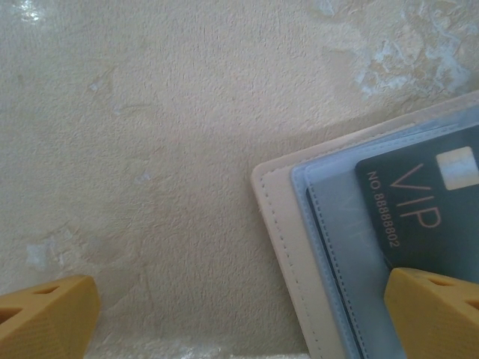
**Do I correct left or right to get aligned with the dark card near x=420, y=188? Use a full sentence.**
In this image, the dark card near x=420, y=188 sits on the gripper's right.

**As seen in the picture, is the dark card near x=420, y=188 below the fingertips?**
No.

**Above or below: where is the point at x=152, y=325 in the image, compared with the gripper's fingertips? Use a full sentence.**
In the image, the point at x=152, y=325 is below the gripper's fingertips.

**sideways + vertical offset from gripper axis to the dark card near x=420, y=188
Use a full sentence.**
It's 2.2 inches to the right and 1.2 inches up in the gripper's frame.

